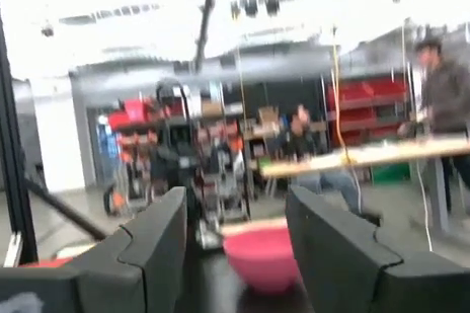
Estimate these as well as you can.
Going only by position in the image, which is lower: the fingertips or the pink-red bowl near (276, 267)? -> the pink-red bowl near (276, 267)
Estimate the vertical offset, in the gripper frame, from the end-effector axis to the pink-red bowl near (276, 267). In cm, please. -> down: 30.4
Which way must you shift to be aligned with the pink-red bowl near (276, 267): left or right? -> right
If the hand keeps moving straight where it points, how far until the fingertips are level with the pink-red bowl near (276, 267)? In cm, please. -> 31.0
